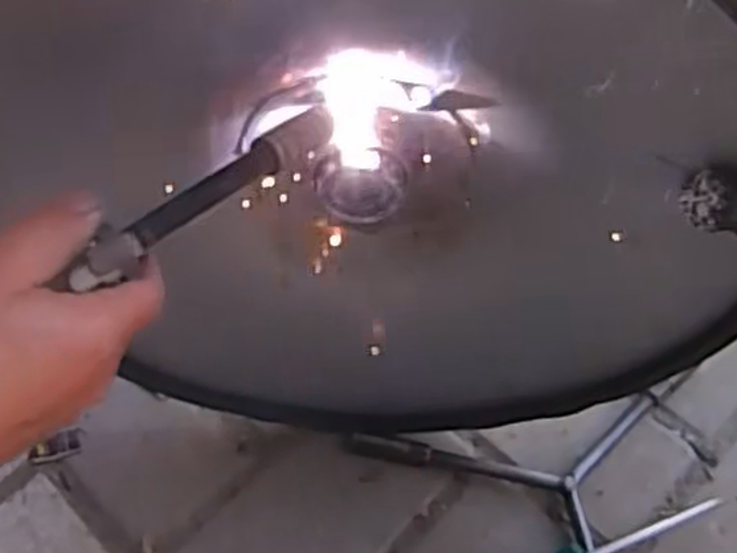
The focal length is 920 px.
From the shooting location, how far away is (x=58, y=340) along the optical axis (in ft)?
1.06

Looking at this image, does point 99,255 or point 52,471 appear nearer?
point 99,255

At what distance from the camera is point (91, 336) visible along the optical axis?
1.094 ft

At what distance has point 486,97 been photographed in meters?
0.40

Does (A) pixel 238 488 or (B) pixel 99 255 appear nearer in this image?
(B) pixel 99 255

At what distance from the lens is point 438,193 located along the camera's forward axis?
0.47 m

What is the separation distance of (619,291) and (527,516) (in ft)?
0.52

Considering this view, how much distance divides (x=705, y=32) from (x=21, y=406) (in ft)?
0.90

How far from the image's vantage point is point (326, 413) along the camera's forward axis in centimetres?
59.5

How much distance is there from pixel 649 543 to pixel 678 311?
16.0cm

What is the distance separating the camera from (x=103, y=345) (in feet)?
1.11

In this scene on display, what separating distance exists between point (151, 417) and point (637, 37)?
0.40 meters

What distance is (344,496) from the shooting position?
0.58 m

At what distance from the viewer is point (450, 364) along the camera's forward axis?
0.58 meters

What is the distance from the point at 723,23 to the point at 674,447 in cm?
35.3

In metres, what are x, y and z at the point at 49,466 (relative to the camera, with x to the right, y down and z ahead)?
(-0.200, 0.118, 0.582)

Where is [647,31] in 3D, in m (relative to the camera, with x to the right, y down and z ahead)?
(0.100, -0.088, 0.329)

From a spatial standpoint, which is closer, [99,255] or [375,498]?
[99,255]

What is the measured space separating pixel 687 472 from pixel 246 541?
0.28m

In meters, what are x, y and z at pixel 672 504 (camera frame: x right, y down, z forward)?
(0.185, 0.138, 0.581)

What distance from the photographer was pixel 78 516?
0.57 metres
